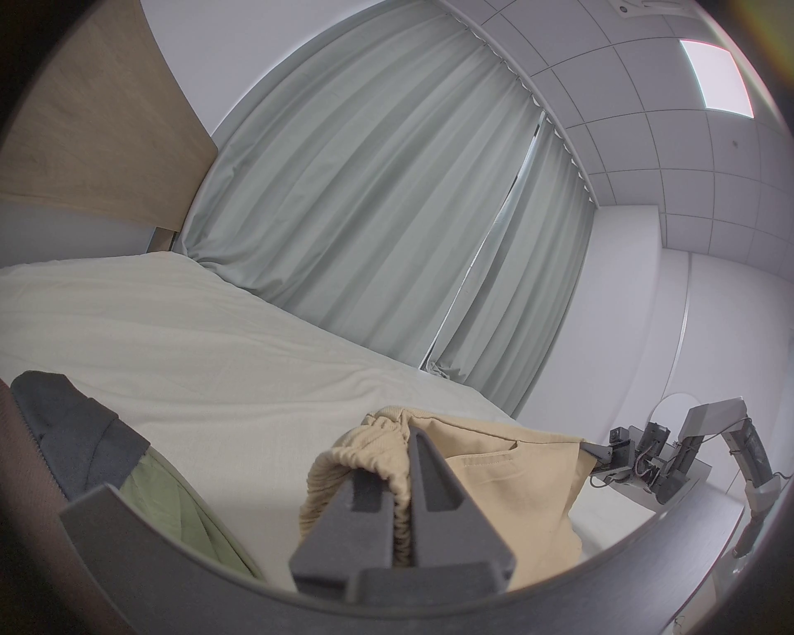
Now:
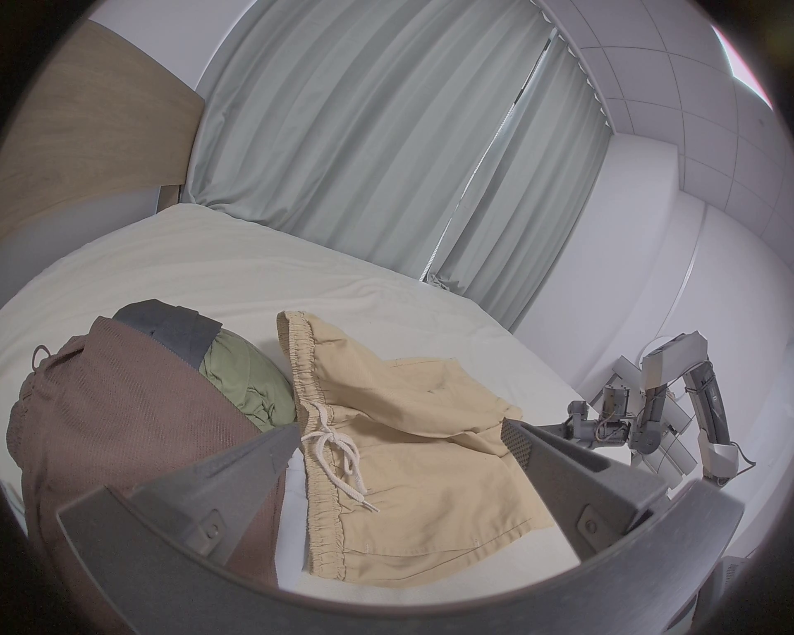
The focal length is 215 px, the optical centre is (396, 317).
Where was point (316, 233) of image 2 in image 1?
[310, 311]
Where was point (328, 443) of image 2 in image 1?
out of view
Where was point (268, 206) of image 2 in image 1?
[262, 275]
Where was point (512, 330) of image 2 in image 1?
[515, 416]
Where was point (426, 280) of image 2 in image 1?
[425, 368]
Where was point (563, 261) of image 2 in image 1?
[561, 339]
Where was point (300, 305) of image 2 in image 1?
[282, 414]
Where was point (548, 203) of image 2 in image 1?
[544, 284]
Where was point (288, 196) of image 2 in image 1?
[286, 268]
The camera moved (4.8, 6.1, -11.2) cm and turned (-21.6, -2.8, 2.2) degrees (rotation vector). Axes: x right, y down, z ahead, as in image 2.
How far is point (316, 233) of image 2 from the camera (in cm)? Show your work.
Match in image 1: (310, 311)
Lens distortion: small
Without the rotation = (310, 311) rotated by (21.6, 2.8, -2.2) degrees = (314, 229)
Disparity in y = 229 - 233 = -4 px, too small to triangulate
Depth by eye ≈ 102.6 cm
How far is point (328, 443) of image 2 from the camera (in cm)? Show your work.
Match in image 1: out of view, so can't triangulate
Depth by eye ≈ 20.2 cm
